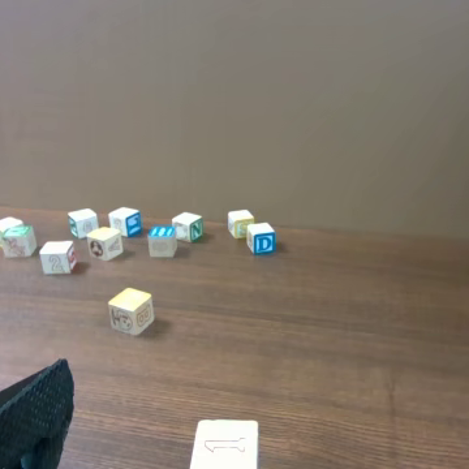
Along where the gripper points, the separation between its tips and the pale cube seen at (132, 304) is 26.0 centimeters.
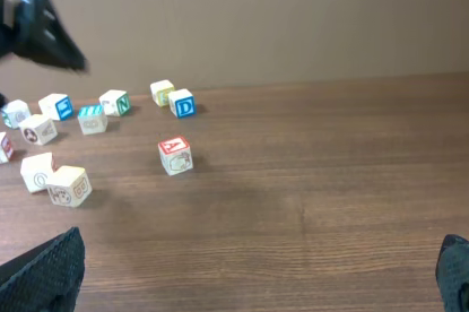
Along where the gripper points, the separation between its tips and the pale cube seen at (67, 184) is 23.7 centimeters.
